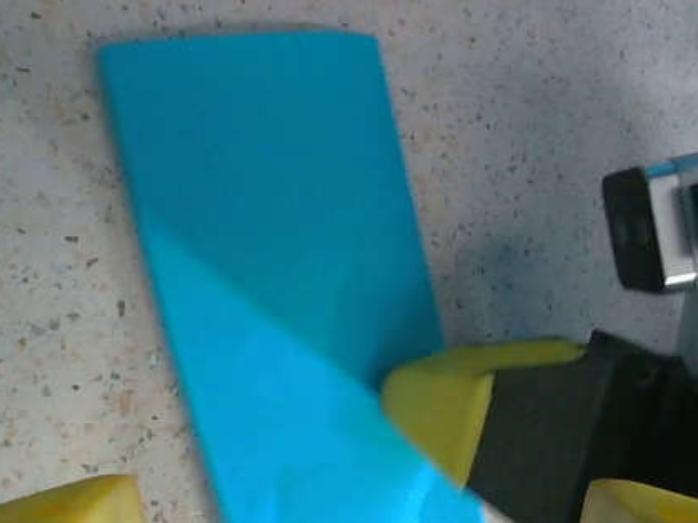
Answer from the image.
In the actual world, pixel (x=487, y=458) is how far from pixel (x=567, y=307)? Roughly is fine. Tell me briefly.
It comes to 12 centimeters.
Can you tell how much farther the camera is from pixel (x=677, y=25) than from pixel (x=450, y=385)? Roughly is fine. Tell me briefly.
Pixel (x=677, y=25) sits 17 centimeters further back.
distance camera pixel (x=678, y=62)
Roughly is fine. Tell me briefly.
36 centimeters, roughly.
